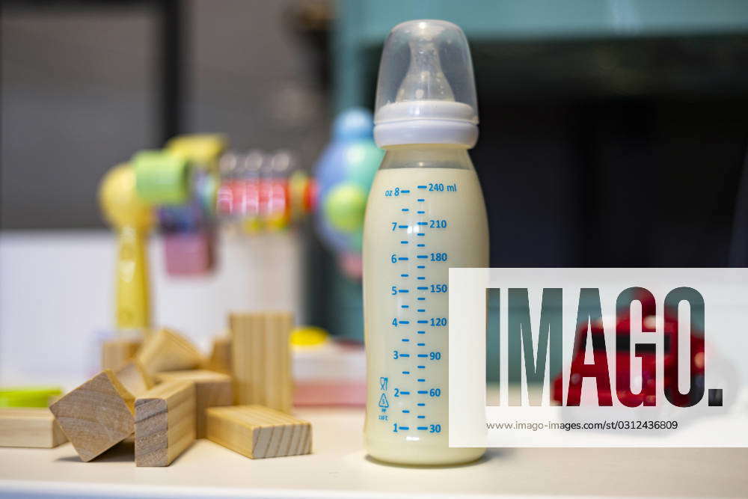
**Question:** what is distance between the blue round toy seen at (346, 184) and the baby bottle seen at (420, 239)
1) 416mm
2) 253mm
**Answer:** 2

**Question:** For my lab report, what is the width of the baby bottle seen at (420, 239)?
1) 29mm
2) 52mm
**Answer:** 2

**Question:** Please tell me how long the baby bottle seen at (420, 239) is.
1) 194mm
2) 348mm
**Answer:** 1

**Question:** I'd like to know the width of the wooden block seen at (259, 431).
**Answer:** 24mm

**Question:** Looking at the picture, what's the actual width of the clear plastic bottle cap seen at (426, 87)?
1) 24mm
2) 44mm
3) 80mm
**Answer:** 2

